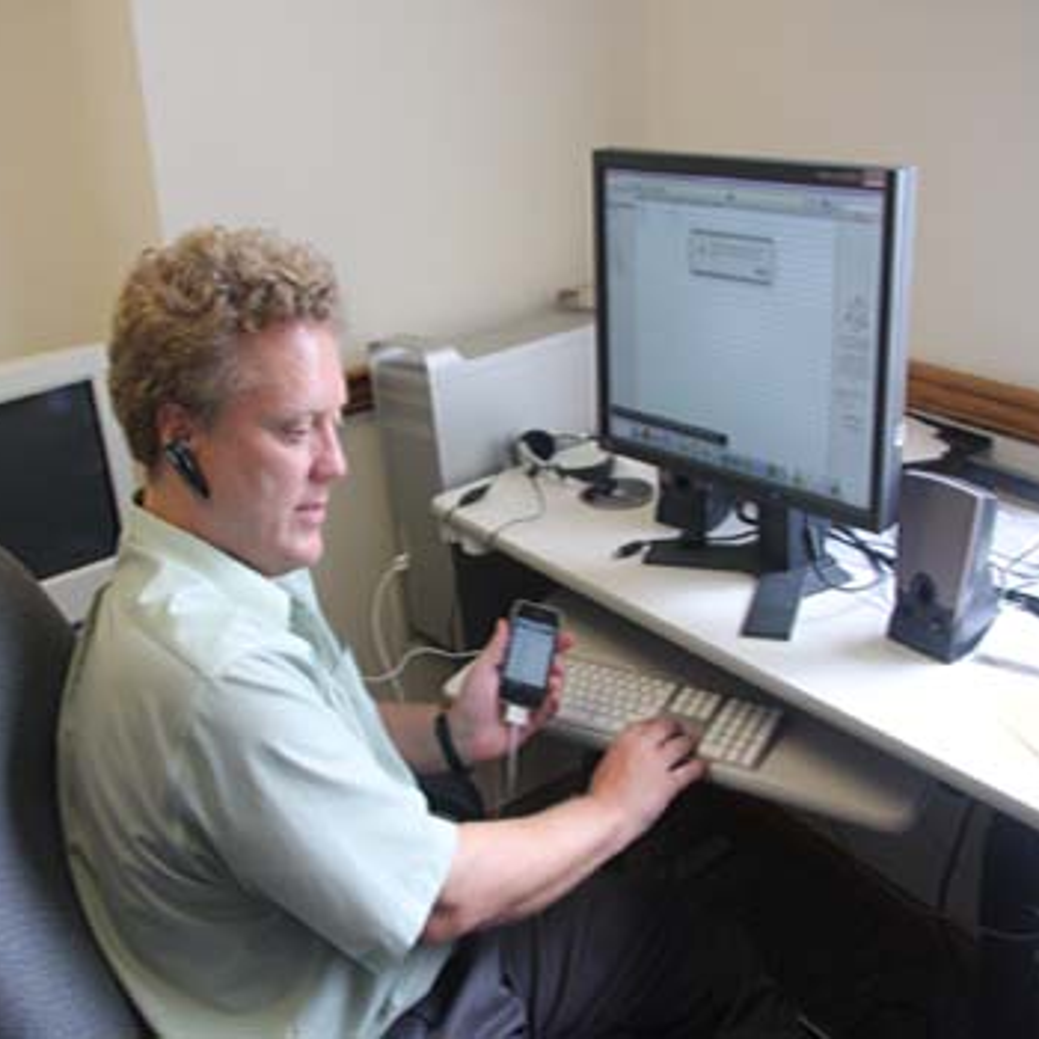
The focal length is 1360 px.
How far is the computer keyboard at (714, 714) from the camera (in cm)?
152.9
